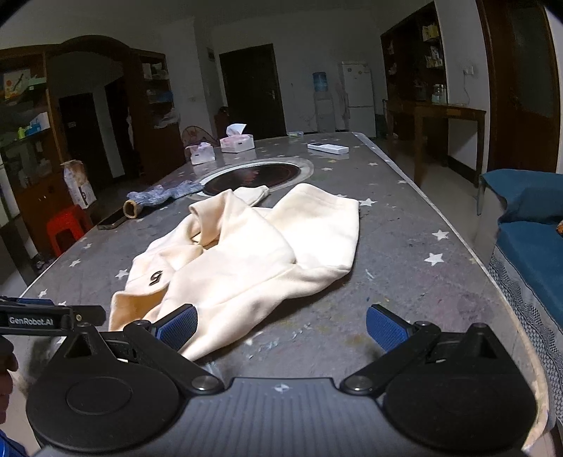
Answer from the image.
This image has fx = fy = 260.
**Question:** The point at (398, 57) closer than 760 cm to the lens? Reply YES or NO.
**Answer:** YES

**Question:** The point at (386, 256) closer than 50 cm to the lens? Reply YES or NO.
**Answer:** YES

**Question:** The point at (400, 290) closer than 40 cm to the lens? Reply YES or NO.
**Answer:** YES

**Question:** The point at (419, 352) closer than 4 cm to the lens? Reply YES or NO.
**Answer:** NO

**Question:** The point at (269, 100) closer than 710 cm to the lens? Reply YES or NO.
**Answer:** YES

**Question:** The point at (316, 320) closer than 10 cm to the lens? Reply YES or NO.
**Answer:** NO

